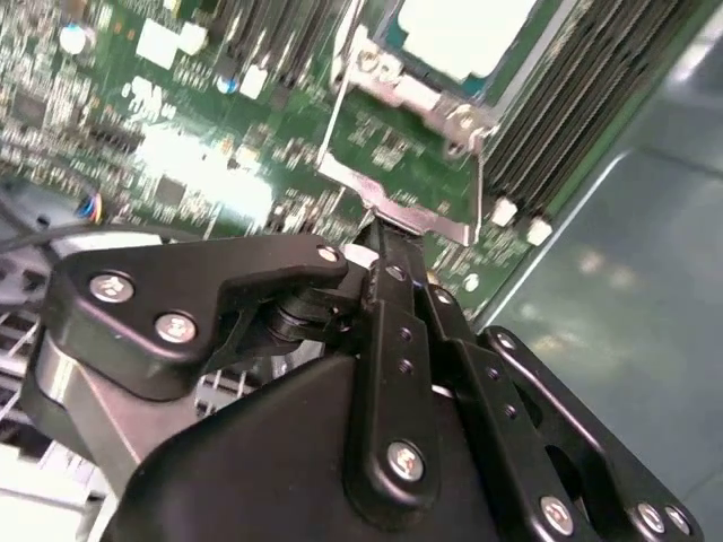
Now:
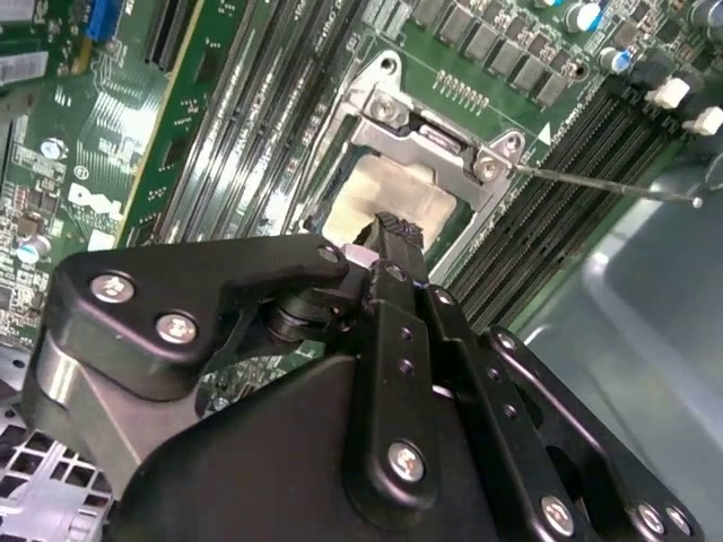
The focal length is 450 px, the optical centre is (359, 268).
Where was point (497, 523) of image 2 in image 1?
on the gripper
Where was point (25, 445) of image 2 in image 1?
hidden
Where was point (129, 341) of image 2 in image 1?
on the gripper
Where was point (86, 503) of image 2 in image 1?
hidden
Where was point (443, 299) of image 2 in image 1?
on the gripper
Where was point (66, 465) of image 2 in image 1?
hidden
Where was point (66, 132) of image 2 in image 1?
out of view
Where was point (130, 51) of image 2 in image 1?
out of view
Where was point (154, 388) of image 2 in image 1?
on the gripper
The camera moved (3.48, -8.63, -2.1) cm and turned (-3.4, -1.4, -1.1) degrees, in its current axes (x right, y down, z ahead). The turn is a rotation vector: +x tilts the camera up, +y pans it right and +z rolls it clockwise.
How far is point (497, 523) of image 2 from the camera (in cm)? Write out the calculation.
In image 1: it moves with the camera, so can't triangulate
Depth by eye ≈ 6.8 cm
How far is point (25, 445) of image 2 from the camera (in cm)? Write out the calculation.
In image 1: hidden, so can't triangulate
Depth by eye ≈ 23.7 cm
